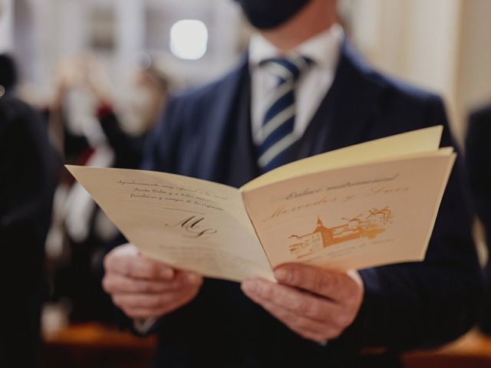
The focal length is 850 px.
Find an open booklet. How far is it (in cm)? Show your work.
Pixel: (285, 209)
Edges: (113, 221), (441, 197)
Size in the image = sqrt((441 - 113)^2 + (221 - 197)^2) = 329 px
Real size ≈ 25.0 cm
Depth = focal length * real size / size in the image = 850 * 25.0 / 329 = 64.6 cm
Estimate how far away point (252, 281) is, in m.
0.686
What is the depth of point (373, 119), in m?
0.811
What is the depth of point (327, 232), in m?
0.654
